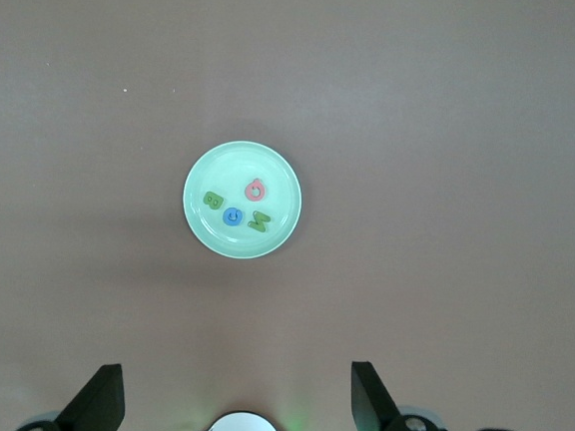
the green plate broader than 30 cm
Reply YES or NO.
NO
